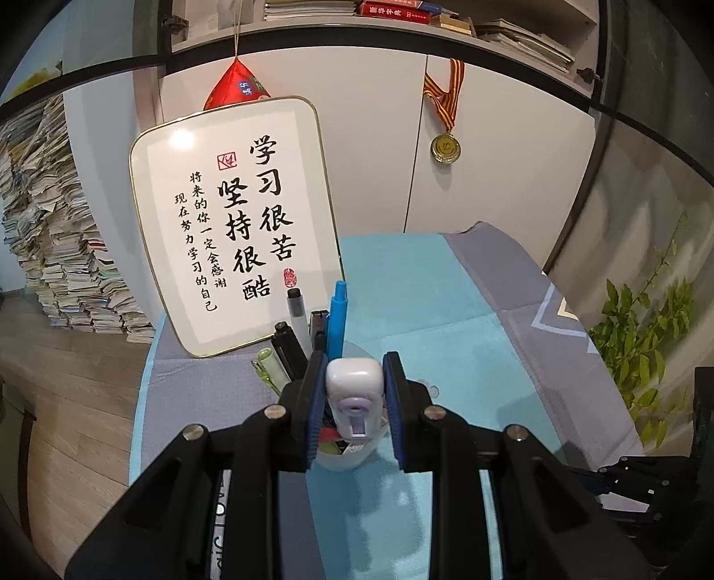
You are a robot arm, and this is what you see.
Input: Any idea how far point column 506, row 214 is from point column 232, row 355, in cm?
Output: About 69.3 cm
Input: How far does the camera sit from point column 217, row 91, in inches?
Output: About 11.9 in
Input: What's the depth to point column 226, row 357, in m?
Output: About 0.258 m
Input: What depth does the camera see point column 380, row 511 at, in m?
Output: About 0.165 m
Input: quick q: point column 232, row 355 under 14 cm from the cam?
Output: Nope
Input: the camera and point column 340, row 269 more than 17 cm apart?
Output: Yep
